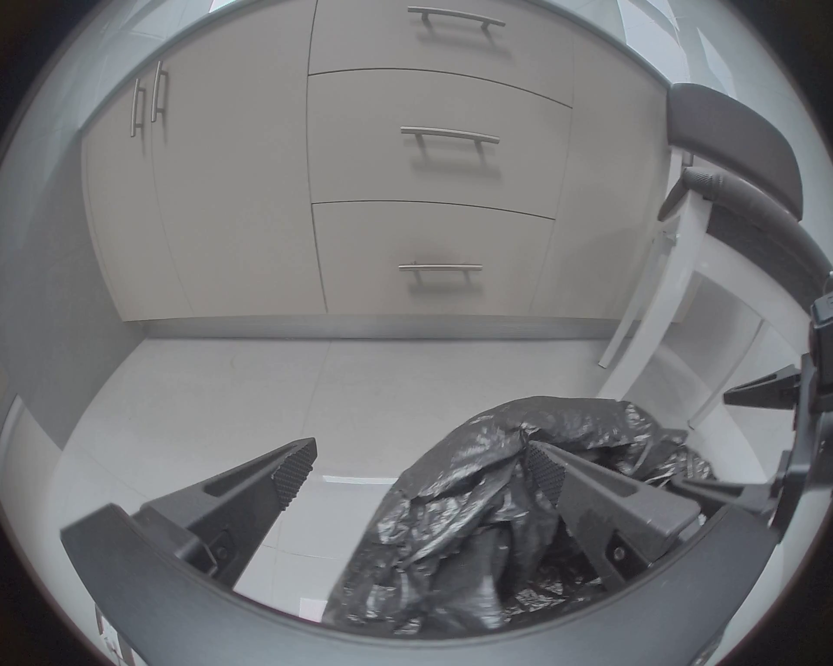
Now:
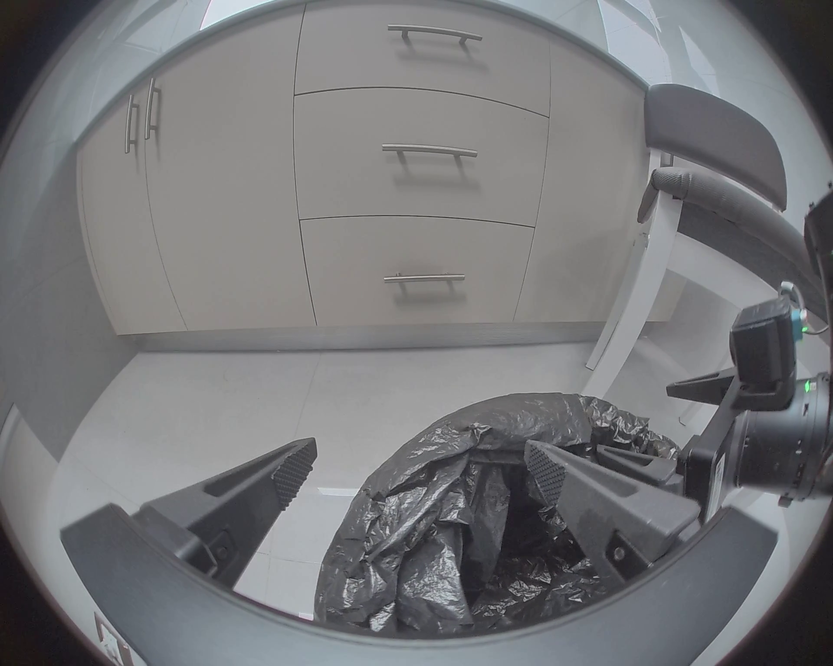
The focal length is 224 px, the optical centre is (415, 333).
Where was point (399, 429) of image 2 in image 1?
[410, 422]
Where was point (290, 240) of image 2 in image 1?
[302, 225]
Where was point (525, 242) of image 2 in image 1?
[544, 234]
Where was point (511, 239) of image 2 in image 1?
[531, 231]
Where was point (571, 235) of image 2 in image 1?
[590, 229]
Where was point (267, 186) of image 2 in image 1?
[278, 169]
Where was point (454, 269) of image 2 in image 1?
[471, 260]
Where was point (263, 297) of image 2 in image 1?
[273, 284]
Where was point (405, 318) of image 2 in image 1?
[419, 308]
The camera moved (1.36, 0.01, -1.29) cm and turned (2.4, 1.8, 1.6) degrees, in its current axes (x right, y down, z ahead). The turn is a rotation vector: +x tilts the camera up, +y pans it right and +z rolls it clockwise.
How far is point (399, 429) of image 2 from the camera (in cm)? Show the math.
In image 1: (410, 422)
Lens distortion: small
Without the rotation = (410, 422) rotated by (-2.4, -1.8, -1.6) degrees = (405, 433)
Parallax in x = 405 - 399 = 6 px, too small to triangulate
Depth ≈ 39.4 cm
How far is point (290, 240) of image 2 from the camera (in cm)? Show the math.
In image 1: (302, 225)
Lens distortion: too large to triangulate
Depth ≈ 36.4 cm
